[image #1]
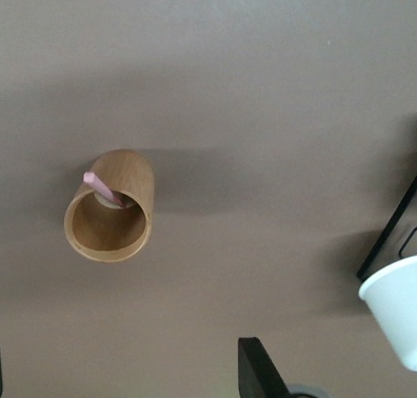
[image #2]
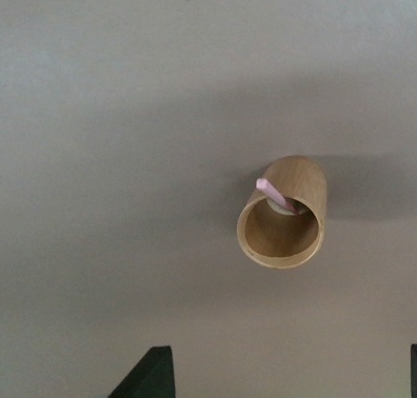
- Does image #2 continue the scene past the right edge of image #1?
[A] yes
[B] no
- B
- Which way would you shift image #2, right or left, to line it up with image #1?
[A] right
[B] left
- B
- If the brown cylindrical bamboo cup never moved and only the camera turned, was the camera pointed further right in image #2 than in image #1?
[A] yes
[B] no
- B
